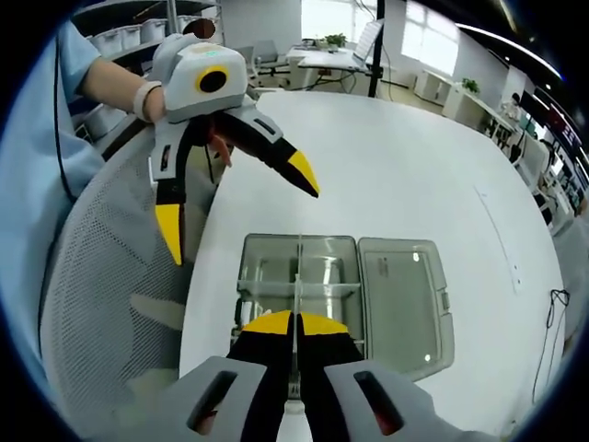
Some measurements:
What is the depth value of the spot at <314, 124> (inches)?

Looks like 16.6 inches.

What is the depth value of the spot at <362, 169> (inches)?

Looks like 12.8 inches.

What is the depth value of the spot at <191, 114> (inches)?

Looks like 5.3 inches.

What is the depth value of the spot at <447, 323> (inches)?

Looks like 5.9 inches.

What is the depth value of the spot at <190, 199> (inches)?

Looks like 10.4 inches.

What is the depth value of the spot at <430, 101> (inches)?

Looks like 114.0 inches.

